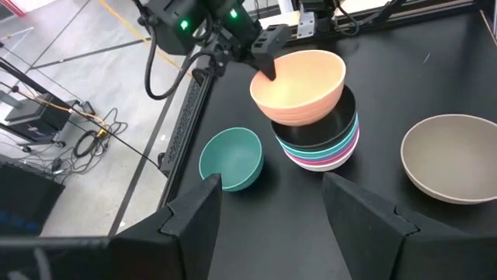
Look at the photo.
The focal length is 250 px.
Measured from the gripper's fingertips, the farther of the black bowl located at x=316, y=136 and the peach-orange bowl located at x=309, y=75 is the peach-orange bowl.
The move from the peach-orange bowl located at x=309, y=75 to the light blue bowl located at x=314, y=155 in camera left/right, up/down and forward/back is 0.007 m right, 0.137 m down and 0.006 m back.
